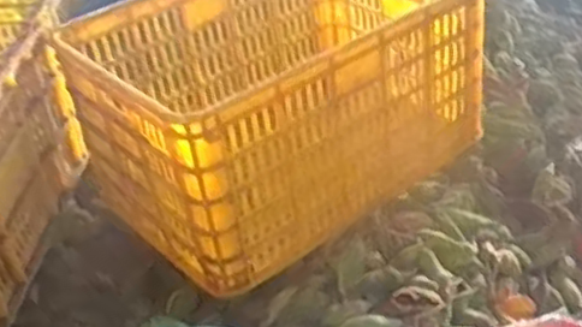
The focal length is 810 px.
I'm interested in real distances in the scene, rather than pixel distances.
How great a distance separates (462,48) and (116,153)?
2.014 ft

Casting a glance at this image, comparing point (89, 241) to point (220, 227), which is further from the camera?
point (89, 241)

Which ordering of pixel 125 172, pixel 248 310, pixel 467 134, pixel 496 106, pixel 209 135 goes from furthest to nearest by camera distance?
pixel 496 106 → pixel 467 134 → pixel 125 172 → pixel 248 310 → pixel 209 135

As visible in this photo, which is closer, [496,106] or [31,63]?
[31,63]

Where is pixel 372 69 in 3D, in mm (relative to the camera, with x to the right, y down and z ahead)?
(126, -146, 1240)

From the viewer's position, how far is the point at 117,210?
144.2 cm

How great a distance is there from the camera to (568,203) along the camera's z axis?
5.054 feet

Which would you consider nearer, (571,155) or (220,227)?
(220,227)

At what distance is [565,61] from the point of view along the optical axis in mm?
2194

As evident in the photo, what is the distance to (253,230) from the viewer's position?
1213mm

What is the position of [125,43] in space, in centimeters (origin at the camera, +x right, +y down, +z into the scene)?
(-29.4, -21.4, 145.9)

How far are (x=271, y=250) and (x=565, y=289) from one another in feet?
1.740

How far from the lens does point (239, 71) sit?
5.353ft

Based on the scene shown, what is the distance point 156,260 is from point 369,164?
0.403 m

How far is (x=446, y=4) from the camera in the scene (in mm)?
1289

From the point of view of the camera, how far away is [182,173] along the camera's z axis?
3.597 ft

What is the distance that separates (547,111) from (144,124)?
41.51 inches

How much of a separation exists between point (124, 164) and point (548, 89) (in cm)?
113.0

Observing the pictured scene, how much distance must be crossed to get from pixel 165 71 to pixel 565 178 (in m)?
0.811

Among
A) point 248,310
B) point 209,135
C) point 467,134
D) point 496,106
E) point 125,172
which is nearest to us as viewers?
point 209,135

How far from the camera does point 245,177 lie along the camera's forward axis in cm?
115.9

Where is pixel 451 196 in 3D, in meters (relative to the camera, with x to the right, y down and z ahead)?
(0.291, 0.060, 1.447)

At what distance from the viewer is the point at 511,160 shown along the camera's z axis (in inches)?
65.22
